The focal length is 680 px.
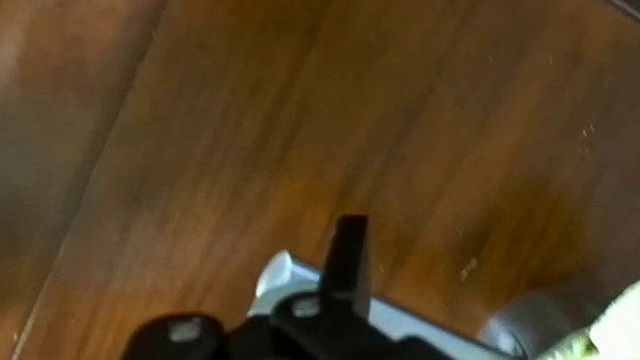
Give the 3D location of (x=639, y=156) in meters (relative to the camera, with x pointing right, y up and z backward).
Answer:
(0.208, 0.015, -0.418)

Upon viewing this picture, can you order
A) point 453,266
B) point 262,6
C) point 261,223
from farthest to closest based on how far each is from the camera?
point 453,266, point 261,223, point 262,6

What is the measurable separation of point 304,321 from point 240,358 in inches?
0.47

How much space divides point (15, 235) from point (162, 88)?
107 mm

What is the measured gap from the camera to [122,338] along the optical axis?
401mm

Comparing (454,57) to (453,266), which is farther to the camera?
(453,266)

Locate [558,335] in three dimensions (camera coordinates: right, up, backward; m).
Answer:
(0.142, -0.094, -0.392)

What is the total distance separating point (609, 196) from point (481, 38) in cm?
14.2

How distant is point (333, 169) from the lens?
1.281 feet

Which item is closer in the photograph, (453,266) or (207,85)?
(207,85)

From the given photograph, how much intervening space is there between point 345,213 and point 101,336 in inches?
5.88

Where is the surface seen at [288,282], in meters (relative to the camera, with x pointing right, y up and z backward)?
(-0.013, -0.044, -0.296)

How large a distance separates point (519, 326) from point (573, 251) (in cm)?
6.3

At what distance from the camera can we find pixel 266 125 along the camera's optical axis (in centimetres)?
37.8

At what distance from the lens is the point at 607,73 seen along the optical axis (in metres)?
0.40

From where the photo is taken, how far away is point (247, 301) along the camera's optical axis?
0.41 metres

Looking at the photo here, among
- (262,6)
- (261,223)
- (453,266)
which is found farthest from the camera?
(453,266)

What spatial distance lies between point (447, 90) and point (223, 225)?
0.486ft

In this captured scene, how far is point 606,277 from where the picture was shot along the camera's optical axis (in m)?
0.45

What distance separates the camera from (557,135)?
0.41 meters

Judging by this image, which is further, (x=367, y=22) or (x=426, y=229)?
(x=426, y=229)

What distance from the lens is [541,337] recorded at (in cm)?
39.4

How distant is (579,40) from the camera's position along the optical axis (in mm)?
387
